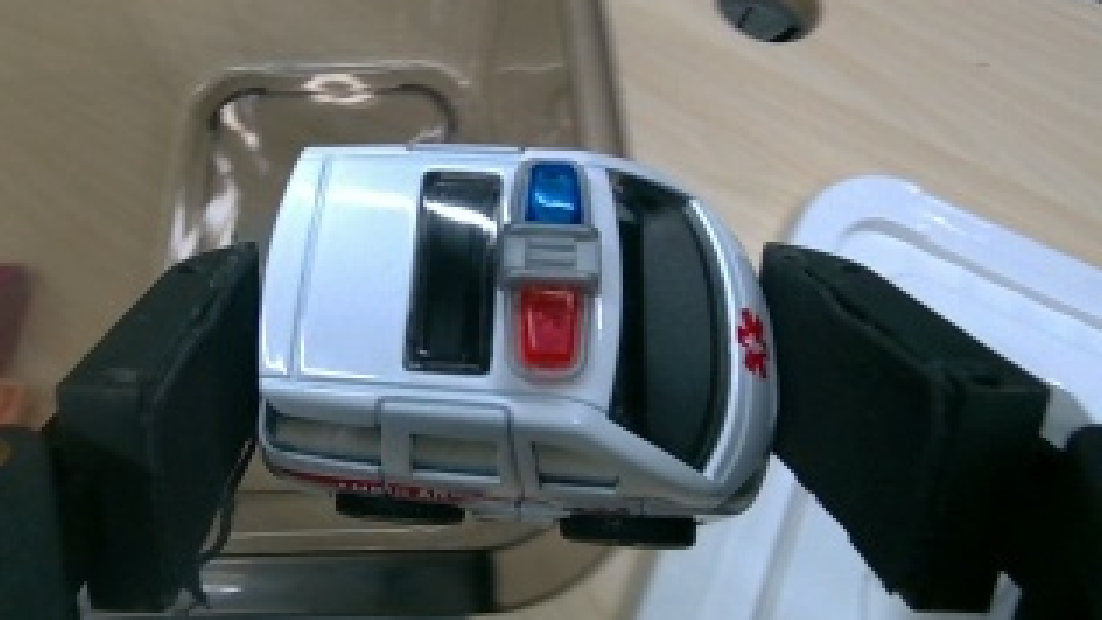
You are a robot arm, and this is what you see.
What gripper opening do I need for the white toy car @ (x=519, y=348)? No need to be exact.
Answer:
around 6 centimeters
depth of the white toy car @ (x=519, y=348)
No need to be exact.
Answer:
around 8 centimeters
